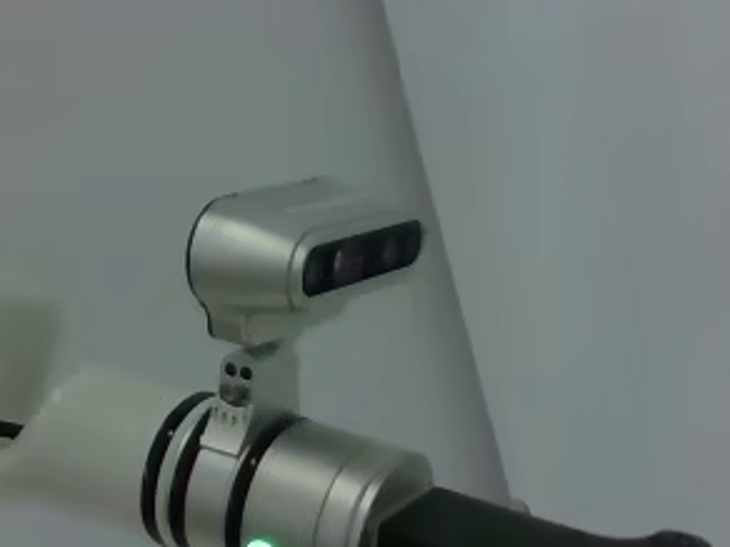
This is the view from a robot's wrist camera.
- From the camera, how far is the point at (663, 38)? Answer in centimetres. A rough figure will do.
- ~80 centimetres.
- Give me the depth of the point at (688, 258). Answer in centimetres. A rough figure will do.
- ~83 centimetres.
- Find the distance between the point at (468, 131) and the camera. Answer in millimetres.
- ~988 millimetres.
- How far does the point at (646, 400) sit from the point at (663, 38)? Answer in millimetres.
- ~218 millimetres.
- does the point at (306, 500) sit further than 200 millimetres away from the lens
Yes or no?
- Yes.
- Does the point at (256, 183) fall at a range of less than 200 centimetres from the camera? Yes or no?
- Yes.
